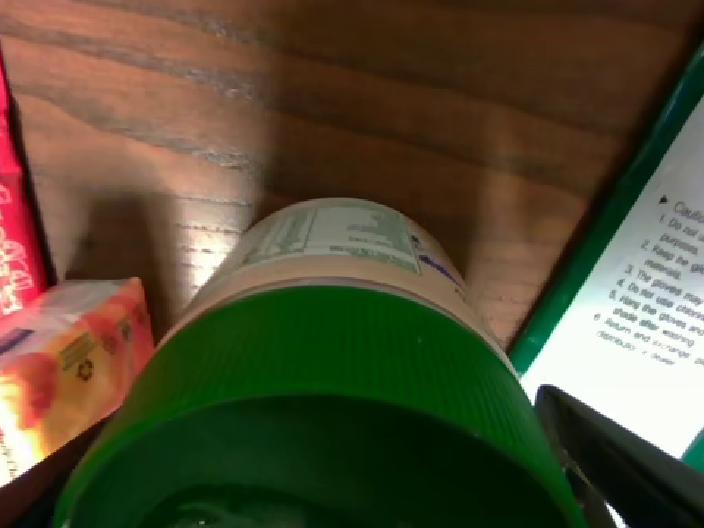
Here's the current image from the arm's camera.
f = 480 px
wrist cam: the green-lidded jar seen at x=336, y=365 above or below the jaws' center line, how far
Answer: Go 1.5 inches up.
Let me know the depth of the green-lidded jar seen at x=336, y=365.
Answer: Depth: 2.1 inches.
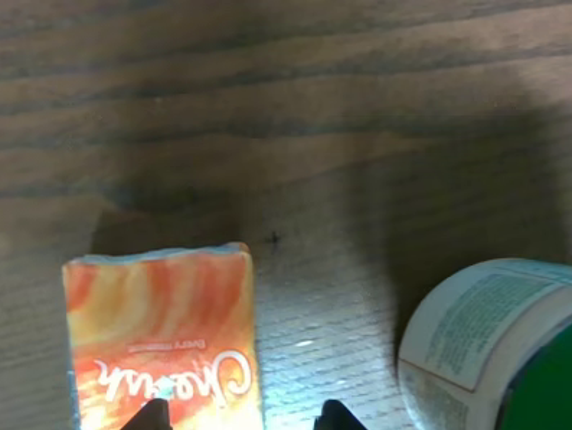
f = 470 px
wrist cam: the adjacent green-lidded tub seen at x=553, y=390 above or below the jaws' center line, how far
Answer: Go 0.6 inches up.
Let me know the depth of the adjacent green-lidded tub seen at x=553, y=390.
Answer: Depth: 3.2 inches.
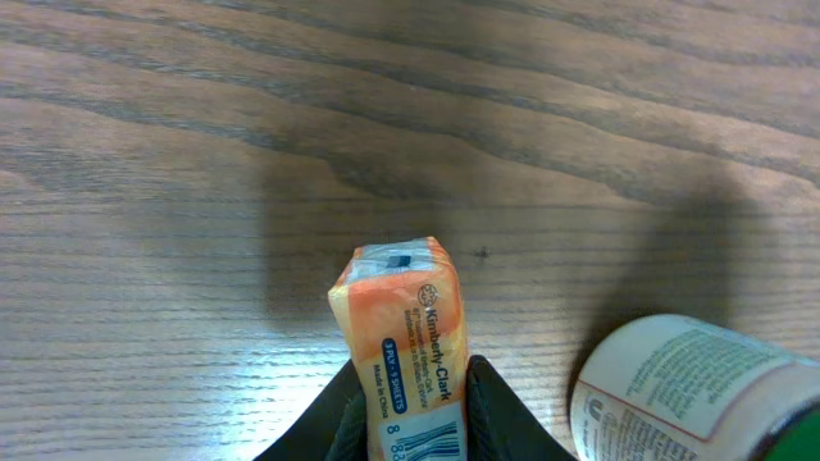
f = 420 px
wrist cam: the orange Kimberly-Clark tissue pack seen at x=404, y=314 above or below the jaws' center line, how far
Answer: Go 0.9 inches up.
Let me know the depth of the orange Kimberly-Clark tissue pack seen at x=404, y=314.
Answer: Depth: 3.1 inches.
